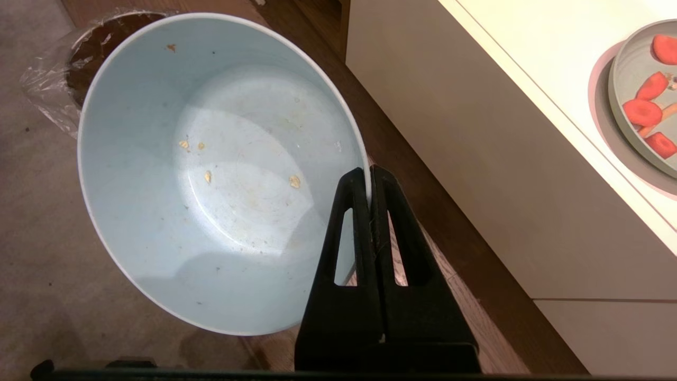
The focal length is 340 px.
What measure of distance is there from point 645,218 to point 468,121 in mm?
224

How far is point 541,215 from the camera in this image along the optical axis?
0.450 metres

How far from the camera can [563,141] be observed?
1.162 feet

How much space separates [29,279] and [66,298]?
0.088m

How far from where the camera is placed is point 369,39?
576 millimetres

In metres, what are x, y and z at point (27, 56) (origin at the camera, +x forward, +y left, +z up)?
(0.824, 0.758, 0.328)

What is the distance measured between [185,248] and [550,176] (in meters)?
0.398

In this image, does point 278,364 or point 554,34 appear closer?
point 554,34

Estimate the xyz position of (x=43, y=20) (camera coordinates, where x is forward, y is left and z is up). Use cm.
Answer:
(85.9, 75.0, 43.2)

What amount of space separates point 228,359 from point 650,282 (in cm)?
65.0

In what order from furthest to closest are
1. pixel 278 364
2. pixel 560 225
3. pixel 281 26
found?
pixel 281 26 > pixel 278 364 > pixel 560 225

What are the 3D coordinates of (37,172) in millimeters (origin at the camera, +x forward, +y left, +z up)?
(737, 657, 41)

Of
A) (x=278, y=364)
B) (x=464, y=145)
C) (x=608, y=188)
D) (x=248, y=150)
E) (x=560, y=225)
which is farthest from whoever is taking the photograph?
(x=278, y=364)

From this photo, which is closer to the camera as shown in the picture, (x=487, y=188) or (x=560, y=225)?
(x=560, y=225)

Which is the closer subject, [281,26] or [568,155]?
[568,155]

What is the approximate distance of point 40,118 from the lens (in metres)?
0.775

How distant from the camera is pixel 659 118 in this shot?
0.348 meters

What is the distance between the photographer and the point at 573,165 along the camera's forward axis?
0.361 m

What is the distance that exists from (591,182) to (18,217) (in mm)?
1000

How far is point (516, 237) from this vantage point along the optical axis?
20.82 inches

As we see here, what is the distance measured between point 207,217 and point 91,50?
0.463m

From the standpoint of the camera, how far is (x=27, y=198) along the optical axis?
718mm

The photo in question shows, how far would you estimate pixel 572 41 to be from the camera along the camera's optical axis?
0.384 m
